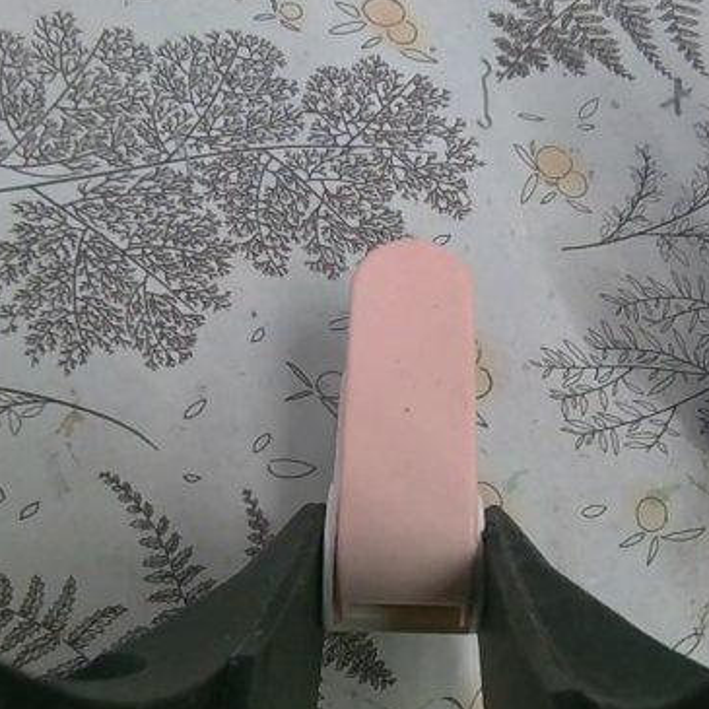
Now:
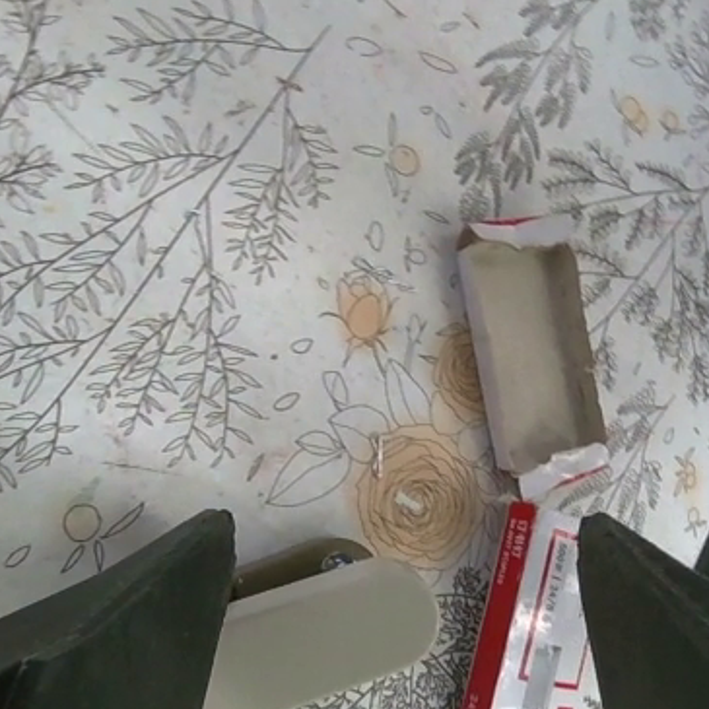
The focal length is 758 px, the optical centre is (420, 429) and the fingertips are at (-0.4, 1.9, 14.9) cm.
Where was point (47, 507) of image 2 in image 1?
[631, 485]
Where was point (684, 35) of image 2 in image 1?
out of view
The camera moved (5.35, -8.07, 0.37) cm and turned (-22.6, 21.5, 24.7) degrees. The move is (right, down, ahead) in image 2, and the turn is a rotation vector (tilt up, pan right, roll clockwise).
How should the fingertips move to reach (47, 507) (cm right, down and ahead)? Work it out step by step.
In image 1: (631, 485)
Lens distortion: small
Without the rotation = (631, 485) rotated by (22.6, -21.5, -24.7) degrees = (287, 150)
Disparity in y = 150 - 507 = -357 px
Pixels from centre = 150 - 429 = -279 px
Depth = (focal length * move down - pixels from centre * move ahead) / disparity = (758 * (-8.07) - (-279) * 0.37) / (-357) = (-6117.06 - (-103.23)) / (-357) = -6013.83 / (-357) = 16.8 cm
Right of the camera = (x - centre x) * depth / focal length = (47 - 420) * 16.8 / 758 = -8.3 cm
Down from the camera = (y - centre y) * depth / focal length = (507 - 429) * 16.8 / 758 = 1.7 cm
From the fingertips = (right, down, depth) - fingertips = (-8.3, 1.7, 16.8) - (-0.4, 1.9, 14.9) = (-7.9, -0.2, 1.9) cm
Between the fingers? no
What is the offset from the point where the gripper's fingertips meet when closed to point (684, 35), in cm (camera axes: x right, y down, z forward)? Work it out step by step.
In image 1: out of view, so can't triangulate
Estimated depth ≈ 28.5 cm
Right of the camera ≈ 10.1 cm
Down from the camera ≈ -15.0 cm
From the fingertips = (right, down, depth) - fingertips = (10.1, -15.0, 28.5) - (-0.4, 1.9, 14.9) = (10.5, -16.9, 13.6) cm
Between the fingers? no
